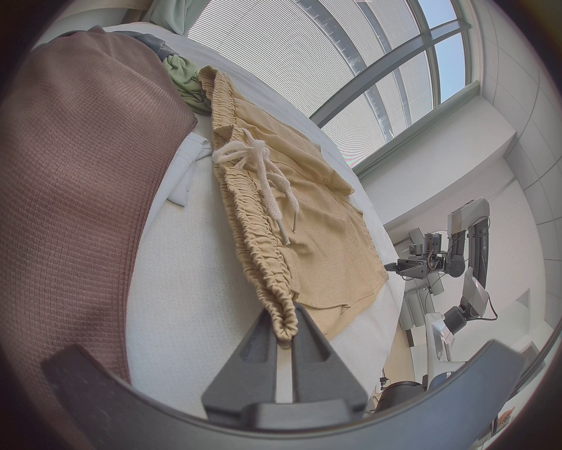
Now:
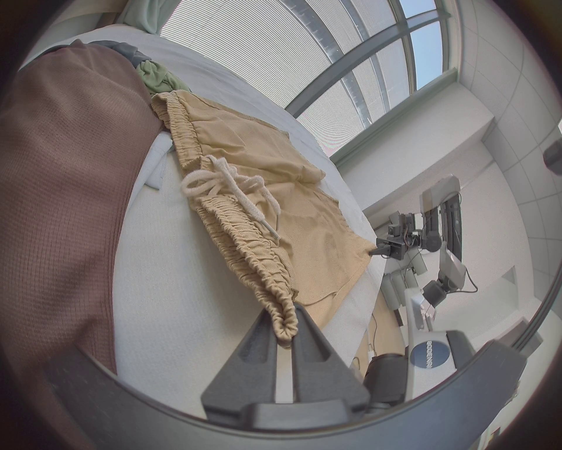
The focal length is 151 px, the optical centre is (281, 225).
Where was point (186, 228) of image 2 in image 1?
[217, 257]
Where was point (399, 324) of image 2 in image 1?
[410, 345]
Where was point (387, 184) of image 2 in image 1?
[408, 200]
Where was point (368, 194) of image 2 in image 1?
[388, 209]
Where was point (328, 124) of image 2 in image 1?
[350, 136]
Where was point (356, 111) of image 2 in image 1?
[378, 124]
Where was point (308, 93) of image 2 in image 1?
[332, 104]
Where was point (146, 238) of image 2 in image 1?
[167, 272]
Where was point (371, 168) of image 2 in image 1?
[392, 182]
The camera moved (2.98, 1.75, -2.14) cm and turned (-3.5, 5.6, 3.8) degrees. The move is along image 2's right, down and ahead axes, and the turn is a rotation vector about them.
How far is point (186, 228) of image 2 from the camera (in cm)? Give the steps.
Same point in image 1: (217, 257)
Lens distortion: too large to triangulate
Depth by eye ≈ 11.9 cm
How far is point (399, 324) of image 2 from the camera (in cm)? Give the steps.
Same point in image 1: (410, 345)
Lens distortion: too large to triangulate
Depth by eye ≈ 182.7 cm
